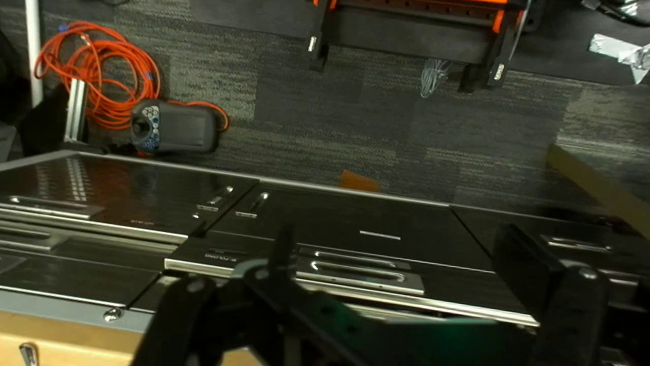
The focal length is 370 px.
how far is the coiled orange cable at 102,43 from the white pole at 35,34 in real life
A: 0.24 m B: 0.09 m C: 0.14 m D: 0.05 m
A: 0.24 m
